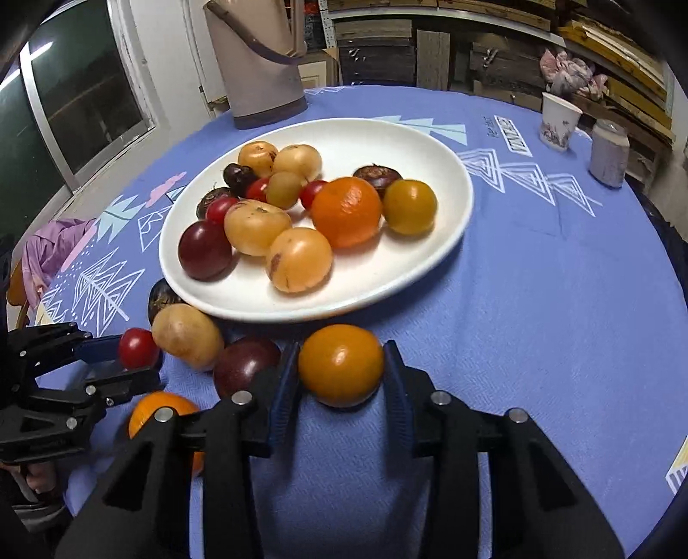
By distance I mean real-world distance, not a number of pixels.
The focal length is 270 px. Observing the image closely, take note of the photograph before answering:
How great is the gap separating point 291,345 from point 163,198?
333 millimetres

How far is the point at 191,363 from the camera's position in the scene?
11.9 centimetres

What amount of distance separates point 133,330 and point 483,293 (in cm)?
23.0

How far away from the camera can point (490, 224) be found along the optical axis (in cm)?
18.5

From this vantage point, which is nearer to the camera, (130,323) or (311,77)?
(130,323)

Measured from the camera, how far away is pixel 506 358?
122mm

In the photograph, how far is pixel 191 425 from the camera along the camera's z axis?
6.7 cm

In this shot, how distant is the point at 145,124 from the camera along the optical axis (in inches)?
36.45

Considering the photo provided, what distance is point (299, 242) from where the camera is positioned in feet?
0.468

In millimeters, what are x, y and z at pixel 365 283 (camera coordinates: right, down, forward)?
(15, 0, 152)

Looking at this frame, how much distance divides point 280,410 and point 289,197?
0.146 meters

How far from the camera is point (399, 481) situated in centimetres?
9.5

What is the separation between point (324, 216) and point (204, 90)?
5.263 feet

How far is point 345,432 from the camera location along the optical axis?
11.4cm

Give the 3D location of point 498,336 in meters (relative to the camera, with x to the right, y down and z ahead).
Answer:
(0.092, 0.031, 0.131)

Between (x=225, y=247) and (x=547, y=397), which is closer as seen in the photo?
(x=547, y=397)

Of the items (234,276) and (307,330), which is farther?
(234,276)

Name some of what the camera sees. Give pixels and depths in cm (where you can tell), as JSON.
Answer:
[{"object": "paper cup", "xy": [559, 122]}, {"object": "tall beige jug", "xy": [262, 64], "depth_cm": 32.4}, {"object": "black-brown fruit", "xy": [161, 296], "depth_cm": 15.7}, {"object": "orange-yellow tomato", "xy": [341, 366], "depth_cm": 10.1}, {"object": "dark purple plum", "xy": [245, 366], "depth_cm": 10.7}, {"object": "yellow-brown fruit", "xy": [187, 336], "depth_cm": 11.4}]
